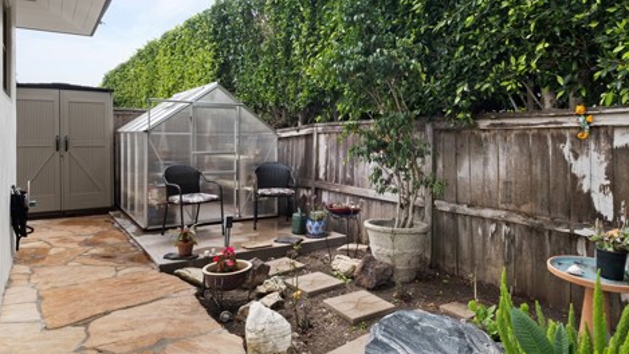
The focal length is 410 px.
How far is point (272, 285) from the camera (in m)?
3.699
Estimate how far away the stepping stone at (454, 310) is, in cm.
330.7
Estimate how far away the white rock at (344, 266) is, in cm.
427.0
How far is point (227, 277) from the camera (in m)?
3.309
